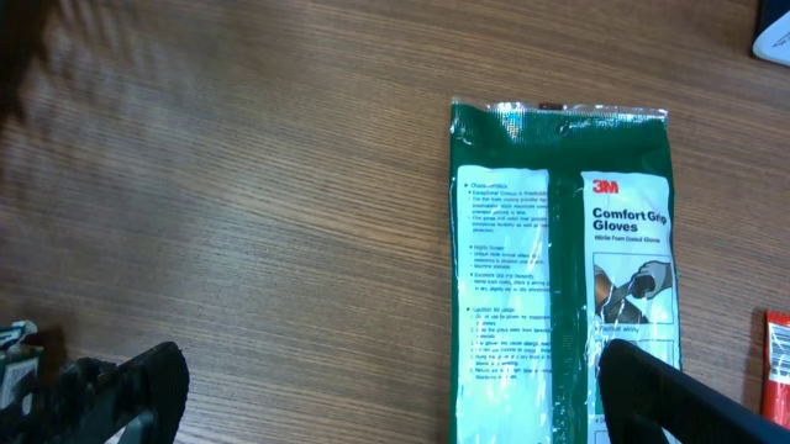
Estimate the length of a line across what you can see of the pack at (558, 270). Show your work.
Real size ≈ 12.9 cm
Edges: (453, 271), (676, 270)
Size in the image = √((676 - 453)² + (271 - 270)²) = 223 px
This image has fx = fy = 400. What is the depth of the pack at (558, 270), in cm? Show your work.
Distance from the camera = focal length · real size / size in the image = 400 · 12.9 / 223 = 23.1 cm
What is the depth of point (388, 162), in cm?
23.9
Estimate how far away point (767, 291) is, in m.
0.240
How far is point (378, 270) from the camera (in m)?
0.231
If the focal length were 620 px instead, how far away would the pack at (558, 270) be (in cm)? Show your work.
Distance from the camera = focal length · real size / size in the image = 620 · 12.9 / 223 = 35.9 cm
